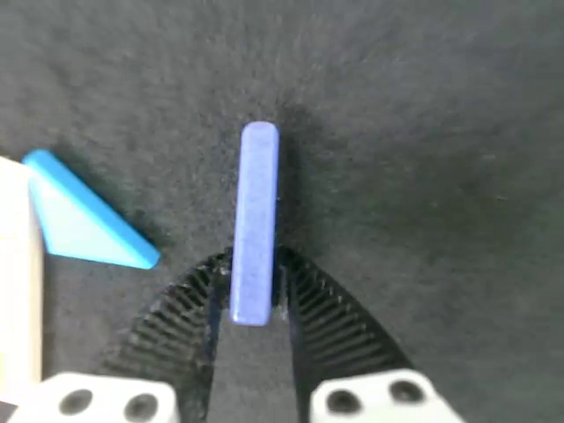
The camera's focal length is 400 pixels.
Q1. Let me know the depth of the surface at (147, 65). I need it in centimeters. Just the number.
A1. 10.4

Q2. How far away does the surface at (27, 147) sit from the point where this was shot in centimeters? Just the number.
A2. 11.9

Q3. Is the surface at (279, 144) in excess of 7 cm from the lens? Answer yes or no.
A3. yes

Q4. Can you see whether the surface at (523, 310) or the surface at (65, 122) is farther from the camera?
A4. surface at (523, 310)

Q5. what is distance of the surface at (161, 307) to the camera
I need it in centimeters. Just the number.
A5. 10.0

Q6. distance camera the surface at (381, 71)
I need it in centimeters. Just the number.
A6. 10.0

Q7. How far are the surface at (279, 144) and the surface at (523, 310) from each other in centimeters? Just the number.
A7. 10.2

